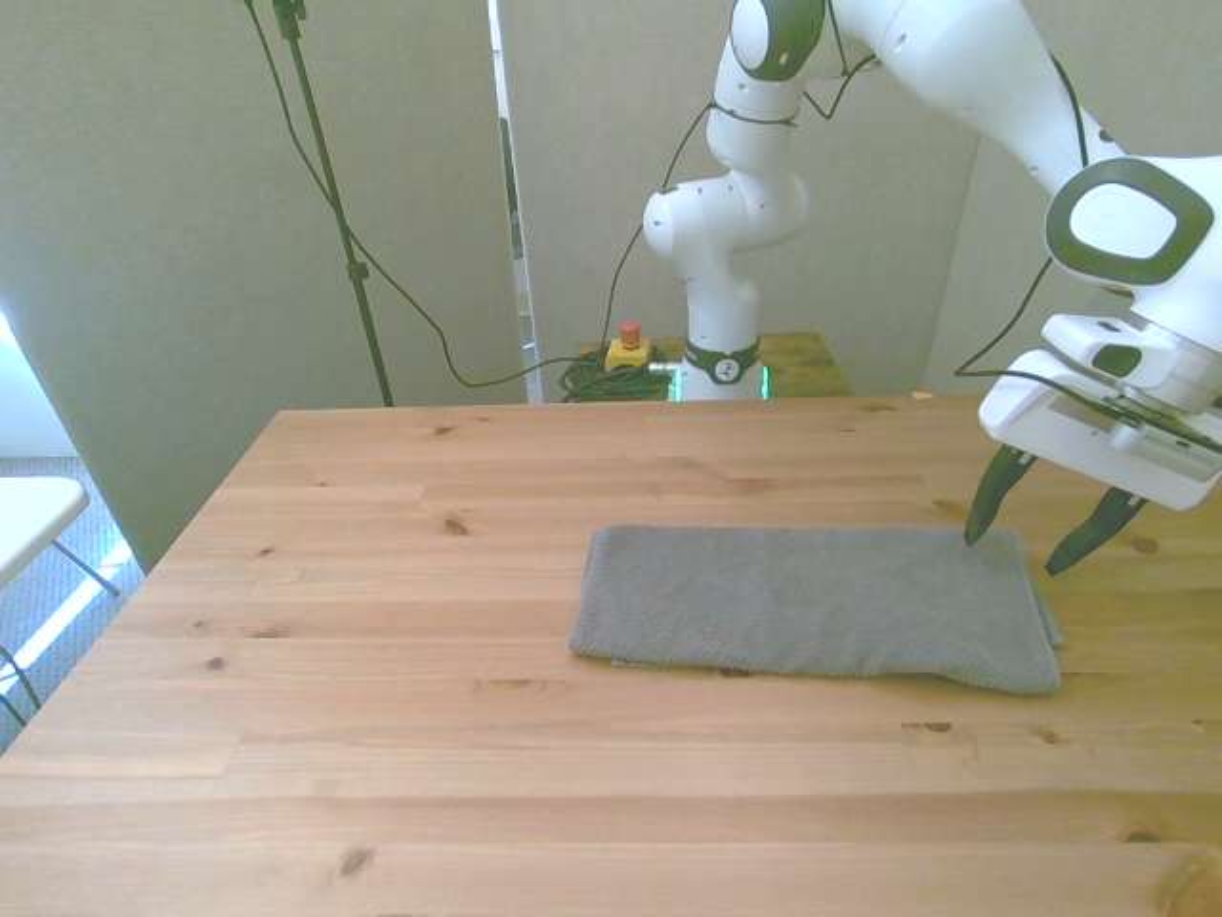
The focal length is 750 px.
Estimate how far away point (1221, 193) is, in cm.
51.9
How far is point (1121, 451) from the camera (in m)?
0.596
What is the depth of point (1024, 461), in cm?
61.2
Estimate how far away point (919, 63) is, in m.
0.657
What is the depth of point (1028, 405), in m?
0.581
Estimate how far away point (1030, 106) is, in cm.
67.3
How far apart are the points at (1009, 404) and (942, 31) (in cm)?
32.5
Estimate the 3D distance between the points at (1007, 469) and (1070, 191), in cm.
22.1
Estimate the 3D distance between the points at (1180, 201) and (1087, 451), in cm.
19.1
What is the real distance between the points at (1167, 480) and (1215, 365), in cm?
11.3
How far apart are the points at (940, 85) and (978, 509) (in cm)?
37.6
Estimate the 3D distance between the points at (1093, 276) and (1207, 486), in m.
0.198
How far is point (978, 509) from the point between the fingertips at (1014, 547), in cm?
5.4
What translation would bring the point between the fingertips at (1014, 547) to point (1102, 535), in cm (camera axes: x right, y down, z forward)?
6.3, -1.3, -2.4
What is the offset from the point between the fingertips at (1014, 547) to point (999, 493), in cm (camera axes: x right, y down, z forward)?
-3.3, -4.9, -3.7
